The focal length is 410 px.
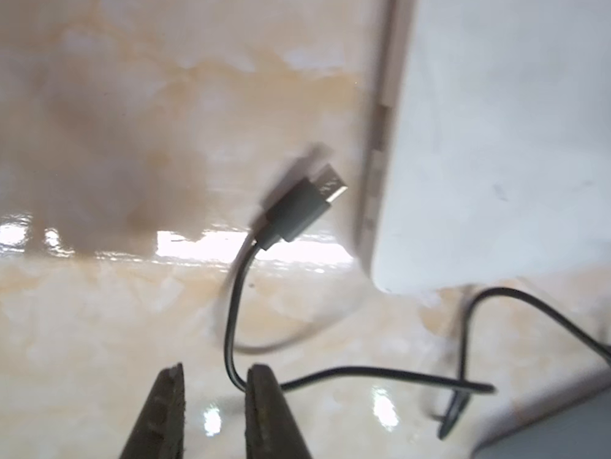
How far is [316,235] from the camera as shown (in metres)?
0.132

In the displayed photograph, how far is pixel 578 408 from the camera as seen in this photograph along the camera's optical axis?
0.784 feet

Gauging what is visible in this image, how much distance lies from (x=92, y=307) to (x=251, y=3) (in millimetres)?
89

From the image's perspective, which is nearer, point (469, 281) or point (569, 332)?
point (469, 281)

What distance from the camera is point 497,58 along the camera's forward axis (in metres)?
0.113

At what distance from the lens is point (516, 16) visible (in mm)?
109

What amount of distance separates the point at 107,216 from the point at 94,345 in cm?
4.1

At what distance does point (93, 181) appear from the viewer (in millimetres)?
96

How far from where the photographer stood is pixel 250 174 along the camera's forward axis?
0.113 metres

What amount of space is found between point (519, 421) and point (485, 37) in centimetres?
18.2

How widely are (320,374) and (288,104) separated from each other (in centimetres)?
9.6

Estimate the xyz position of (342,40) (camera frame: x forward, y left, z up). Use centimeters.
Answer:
(10.5, -0.9, 4.5)

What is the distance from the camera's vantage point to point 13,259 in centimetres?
9.6

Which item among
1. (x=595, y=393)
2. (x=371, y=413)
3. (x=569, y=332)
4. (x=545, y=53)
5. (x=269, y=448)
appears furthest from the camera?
(x=595, y=393)

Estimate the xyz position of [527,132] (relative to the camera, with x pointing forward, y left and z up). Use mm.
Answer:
(129, -59, 26)

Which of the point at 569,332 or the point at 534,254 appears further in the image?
the point at 569,332

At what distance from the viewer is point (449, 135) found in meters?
0.118

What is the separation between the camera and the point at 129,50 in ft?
0.279

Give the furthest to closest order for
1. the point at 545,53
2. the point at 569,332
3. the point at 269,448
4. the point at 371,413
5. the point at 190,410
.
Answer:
1. the point at 569,332
2. the point at 371,413
3. the point at 190,410
4. the point at 545,53
5. the point at 269,448

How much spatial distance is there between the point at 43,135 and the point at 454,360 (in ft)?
0.560

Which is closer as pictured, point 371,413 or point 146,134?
point 146,134

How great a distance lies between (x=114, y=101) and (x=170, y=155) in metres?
0.019

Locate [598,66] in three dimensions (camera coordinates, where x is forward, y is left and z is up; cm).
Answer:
(12.8, -7.7, 4.3)
